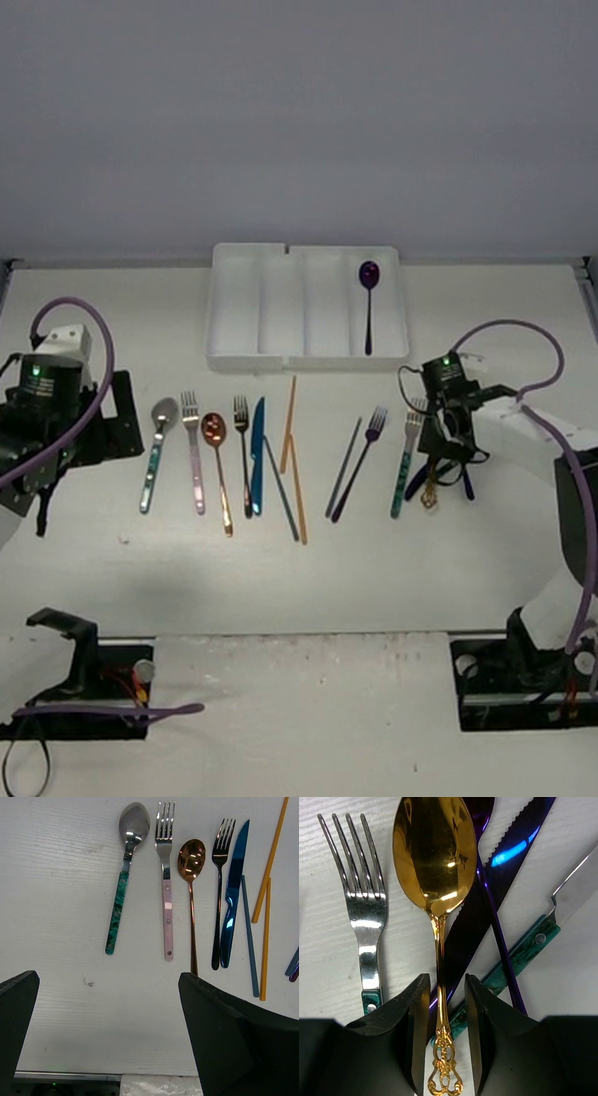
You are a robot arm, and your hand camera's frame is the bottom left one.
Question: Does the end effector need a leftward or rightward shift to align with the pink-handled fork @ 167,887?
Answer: Right.

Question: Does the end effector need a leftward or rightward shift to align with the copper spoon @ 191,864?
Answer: Right.

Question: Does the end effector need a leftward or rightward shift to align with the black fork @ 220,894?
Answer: Right.

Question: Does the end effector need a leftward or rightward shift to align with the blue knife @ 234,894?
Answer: Right.

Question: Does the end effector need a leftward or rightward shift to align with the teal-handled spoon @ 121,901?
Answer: Right.

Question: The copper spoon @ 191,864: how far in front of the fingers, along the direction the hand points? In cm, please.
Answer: 21.5 centimeters.

